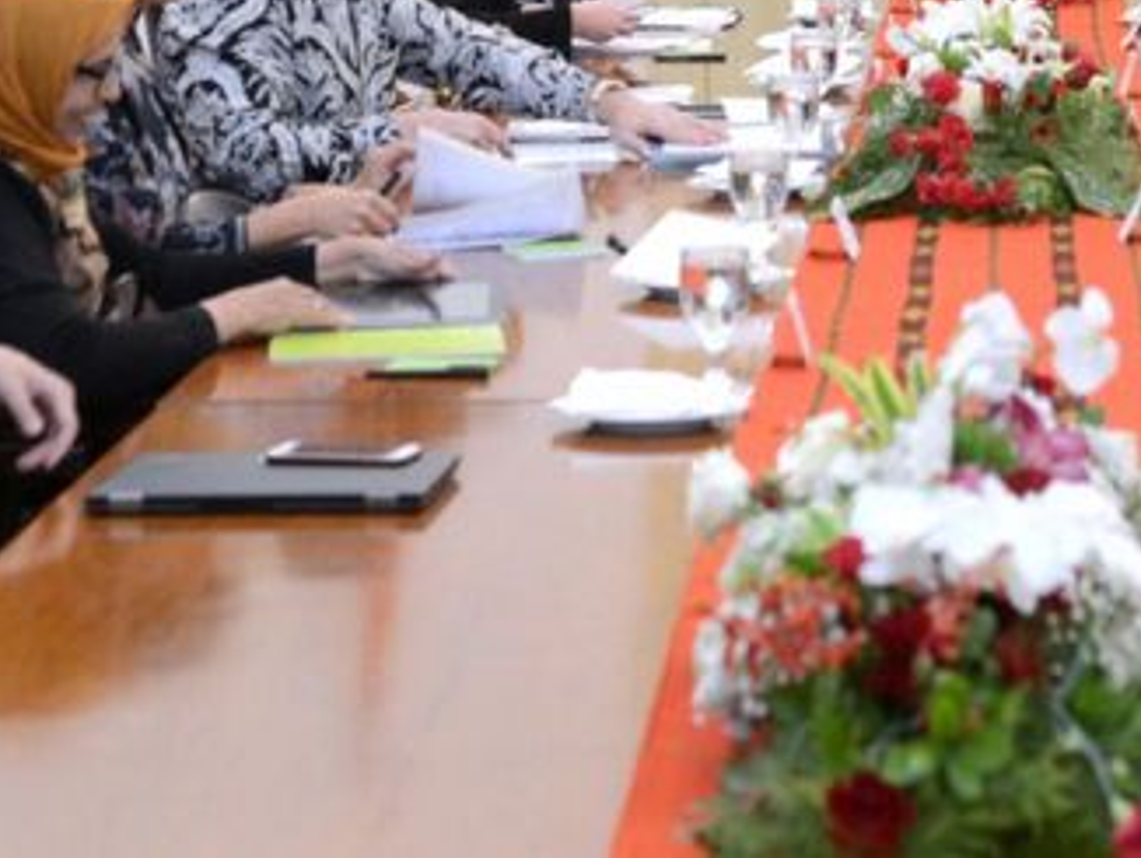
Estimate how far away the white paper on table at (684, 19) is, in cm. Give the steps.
Opposite edges: (639, 19), (742, 19)
Actual size ≈ 21.2 cm
Size in the image = 742 − 639 = 103 px
Focal length ≈ 3860 px
Depth = focal length × actual size ÷ size in the image = 3860 × 21.2 ÷ 103 = 794.5 cm
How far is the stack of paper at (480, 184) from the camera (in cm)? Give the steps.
Opposite edges: (410, 186), (585, 216)
Actual size ≈ 22.8 cm
Size in the image = √((585 − 410)² + (216 − 186)²) = 178 px
Depth = focal length × actual size ÷ size in the image = 3860 × 22.8 ÷ 178 = 494.4 cm
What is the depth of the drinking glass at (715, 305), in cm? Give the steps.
Opposite edges: (715, 245), (715, 365)
Actual size ≈ 12.0 cm
Size in the image = 365 − 245 = 120 px
Depth = focal length × actual size ÷ size in the image = 3860 × 12.0 ÷ 120 = 386.0 cm
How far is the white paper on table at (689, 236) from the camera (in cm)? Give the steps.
Opposite edges: (620, 284), (770, 225)
Actual size ≈ 19.3 cm
Size in the image = √((770 − 620)² + (284 − 225)²) = 161 px
Depth = focal length × actual size ÷ size in the image = 3860 × 19.3 ÷ 161 = 462.7 cm
